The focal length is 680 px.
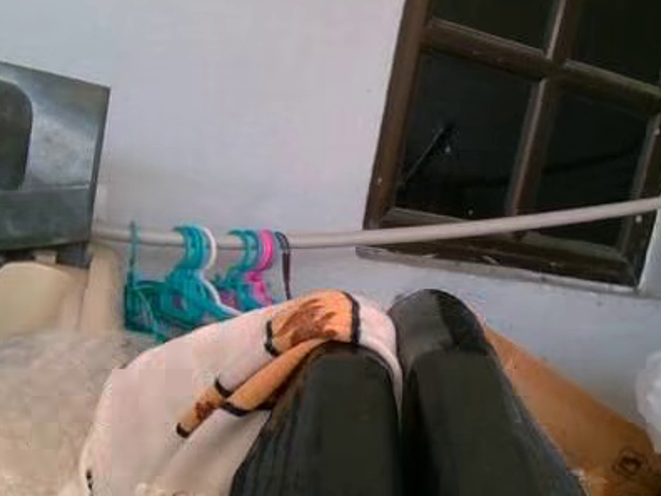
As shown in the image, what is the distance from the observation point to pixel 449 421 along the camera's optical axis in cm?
6.6

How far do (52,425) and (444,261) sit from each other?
2.601 ft

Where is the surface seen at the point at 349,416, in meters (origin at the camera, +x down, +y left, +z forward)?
(0.017, -0.002, 0.066)

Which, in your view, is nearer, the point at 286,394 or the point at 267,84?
the point at 286,394

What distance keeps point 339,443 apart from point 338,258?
0.874 m

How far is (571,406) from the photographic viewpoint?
89.6cm

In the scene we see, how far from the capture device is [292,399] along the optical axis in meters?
0.072

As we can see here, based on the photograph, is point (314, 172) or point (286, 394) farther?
point (314, 172)

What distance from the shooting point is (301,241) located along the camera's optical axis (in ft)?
2.608

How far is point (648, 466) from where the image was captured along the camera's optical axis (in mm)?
866

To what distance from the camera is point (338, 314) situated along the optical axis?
8.4cm

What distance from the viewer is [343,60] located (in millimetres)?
908

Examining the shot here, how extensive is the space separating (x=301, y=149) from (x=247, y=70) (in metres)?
0.120

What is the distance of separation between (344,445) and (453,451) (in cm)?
1.0

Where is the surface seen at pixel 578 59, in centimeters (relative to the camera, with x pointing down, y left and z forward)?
(-29.9, -39.4, 109.5)

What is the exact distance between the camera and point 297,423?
0.066m

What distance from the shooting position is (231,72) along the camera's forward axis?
85.4cm

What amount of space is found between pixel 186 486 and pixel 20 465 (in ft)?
0.728

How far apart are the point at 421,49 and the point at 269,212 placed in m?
0.321

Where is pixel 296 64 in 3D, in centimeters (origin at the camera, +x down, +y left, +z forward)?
(-23.5, 4.4, 88.4)
